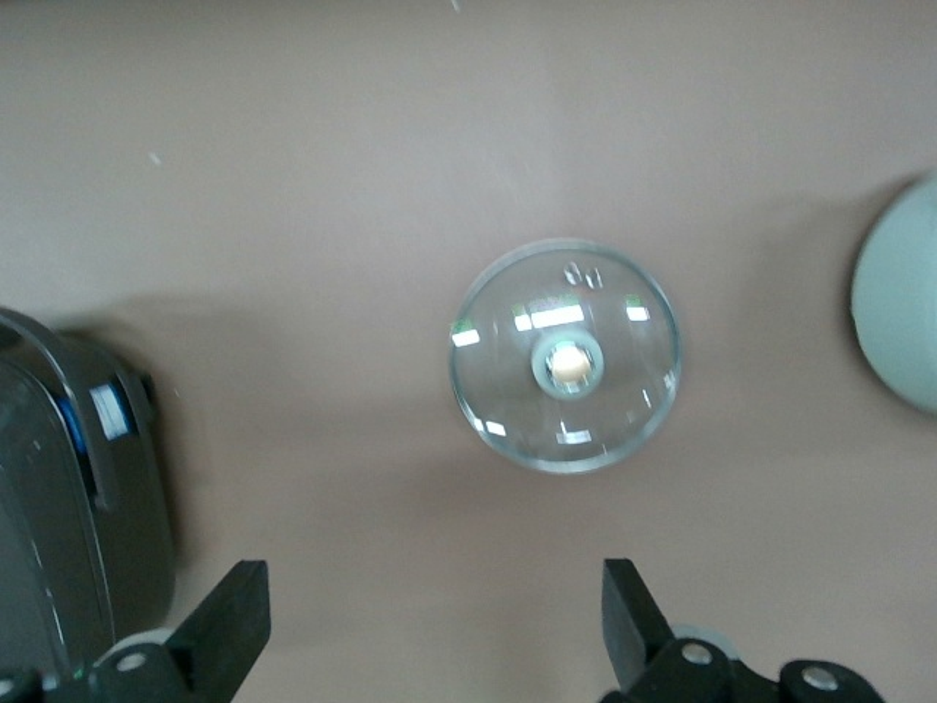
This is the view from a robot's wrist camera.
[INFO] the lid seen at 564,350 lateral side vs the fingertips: Right.
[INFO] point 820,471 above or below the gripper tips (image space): Above.
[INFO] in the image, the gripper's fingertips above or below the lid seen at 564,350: Below.
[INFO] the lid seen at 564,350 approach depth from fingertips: 0.402 m.
